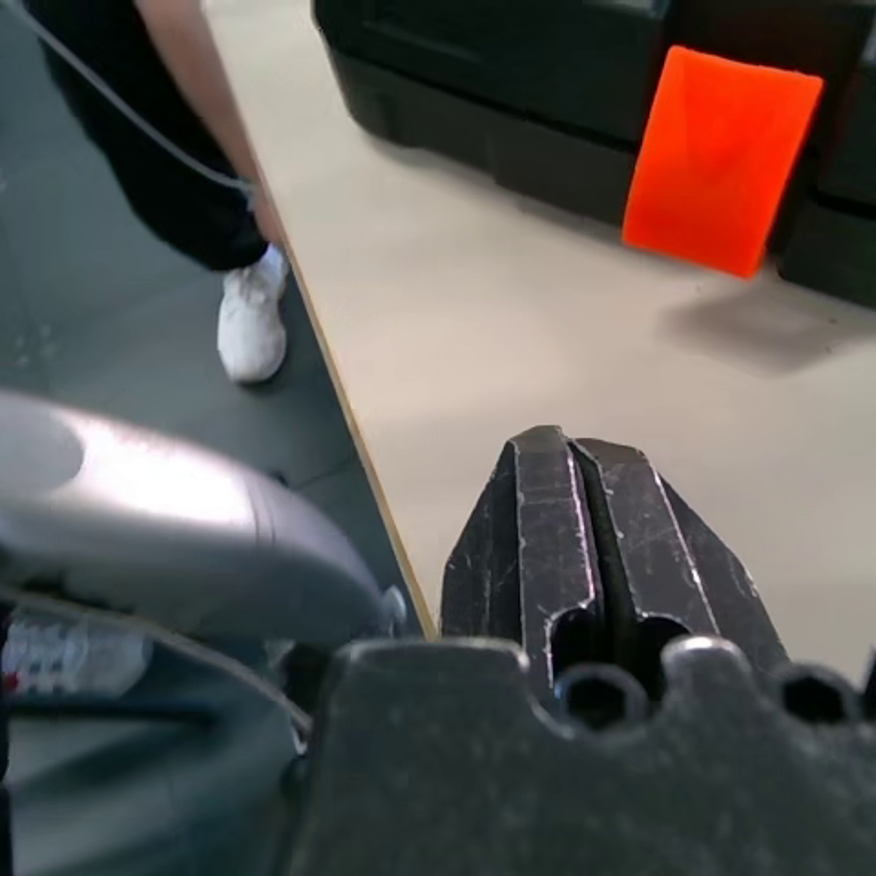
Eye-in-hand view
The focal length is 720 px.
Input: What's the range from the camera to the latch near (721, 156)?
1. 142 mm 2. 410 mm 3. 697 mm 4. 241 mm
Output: 1
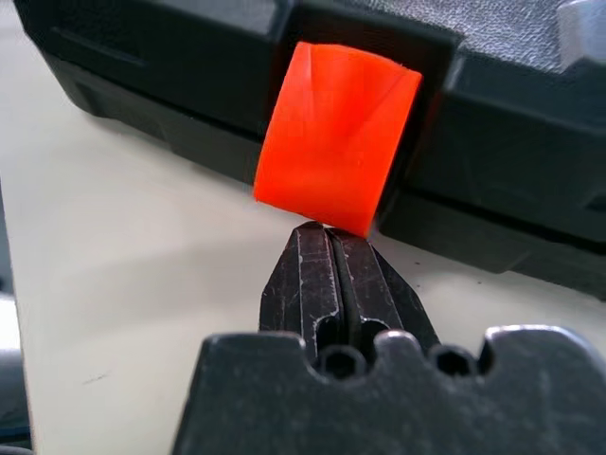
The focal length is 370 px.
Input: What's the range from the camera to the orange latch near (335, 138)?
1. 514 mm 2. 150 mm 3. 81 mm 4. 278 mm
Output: 3
